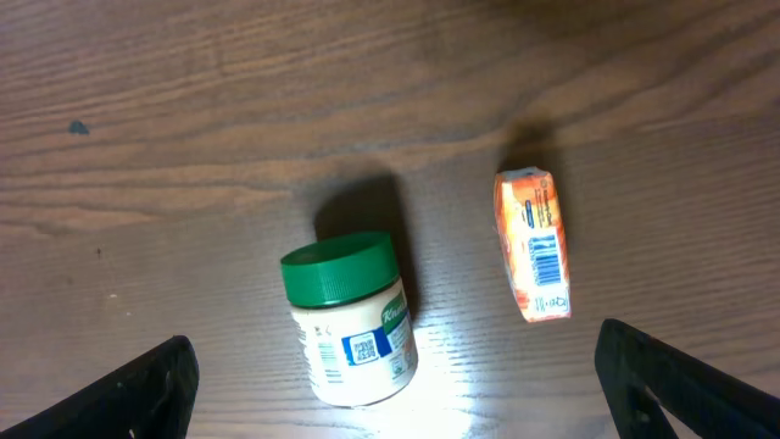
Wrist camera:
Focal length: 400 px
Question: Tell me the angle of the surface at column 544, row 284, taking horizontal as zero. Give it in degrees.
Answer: 4°

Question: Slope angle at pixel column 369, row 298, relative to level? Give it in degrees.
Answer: 32°

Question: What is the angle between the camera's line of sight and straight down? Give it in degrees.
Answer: 13°

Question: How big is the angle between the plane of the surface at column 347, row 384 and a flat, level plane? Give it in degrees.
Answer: 5°

